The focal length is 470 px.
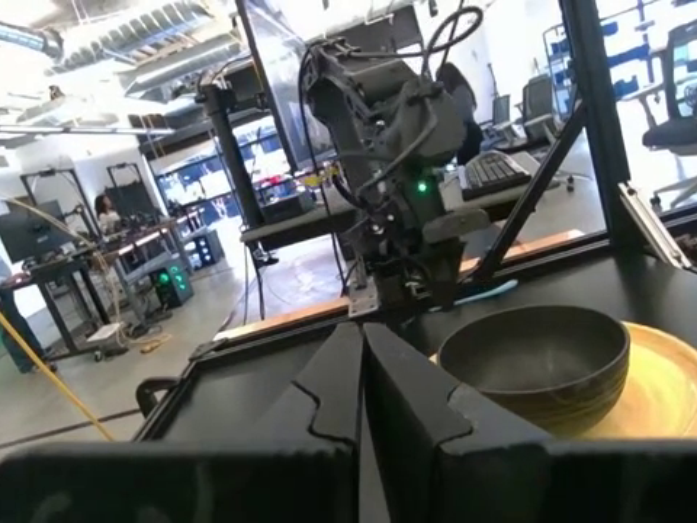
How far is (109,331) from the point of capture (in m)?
4.092

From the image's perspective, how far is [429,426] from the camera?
63 mm

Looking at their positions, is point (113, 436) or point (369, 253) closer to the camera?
point (369, 253)

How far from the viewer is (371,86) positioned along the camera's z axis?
0.502 metres

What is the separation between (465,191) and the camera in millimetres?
1137

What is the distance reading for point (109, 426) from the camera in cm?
271.7

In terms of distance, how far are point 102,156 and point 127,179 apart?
1.238ft

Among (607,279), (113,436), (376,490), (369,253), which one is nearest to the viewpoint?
(376,490)

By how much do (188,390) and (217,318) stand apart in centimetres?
345.7

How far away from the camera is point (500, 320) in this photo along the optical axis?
454 mm

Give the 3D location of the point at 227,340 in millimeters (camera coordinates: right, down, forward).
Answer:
(-224, 146, 853)

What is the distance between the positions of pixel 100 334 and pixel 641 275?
14.671 ft

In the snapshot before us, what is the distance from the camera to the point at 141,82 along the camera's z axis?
4.959 meters

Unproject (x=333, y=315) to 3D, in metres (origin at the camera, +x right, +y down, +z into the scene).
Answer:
(-0.028, 0.096, 0.824)

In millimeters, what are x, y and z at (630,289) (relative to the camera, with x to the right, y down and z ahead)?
(352, 36, 606)

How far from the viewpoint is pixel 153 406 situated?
0.717m

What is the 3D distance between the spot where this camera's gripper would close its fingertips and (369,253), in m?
0.657

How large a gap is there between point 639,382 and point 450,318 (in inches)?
11.66

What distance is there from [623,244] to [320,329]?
0.485 metres

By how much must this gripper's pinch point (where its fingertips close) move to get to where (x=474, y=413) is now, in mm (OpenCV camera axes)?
(14, 1, -44)

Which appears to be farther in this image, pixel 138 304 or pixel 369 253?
pixel 138 304

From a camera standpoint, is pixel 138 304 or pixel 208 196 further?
pixel 208 196

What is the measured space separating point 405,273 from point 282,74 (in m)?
0.743

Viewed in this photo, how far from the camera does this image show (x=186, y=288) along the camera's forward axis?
16.391 feet

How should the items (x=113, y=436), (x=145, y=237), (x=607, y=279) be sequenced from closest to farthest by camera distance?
1. (x=607, y=279)
2. (x=113, y=436)
3. (x=145, y=237)

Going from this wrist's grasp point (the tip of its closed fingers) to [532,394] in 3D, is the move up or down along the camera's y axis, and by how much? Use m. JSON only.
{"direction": "down", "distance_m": 0.072}

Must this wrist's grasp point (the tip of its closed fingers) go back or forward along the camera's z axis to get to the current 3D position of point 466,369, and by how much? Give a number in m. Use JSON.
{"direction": "forward", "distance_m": 0.325}
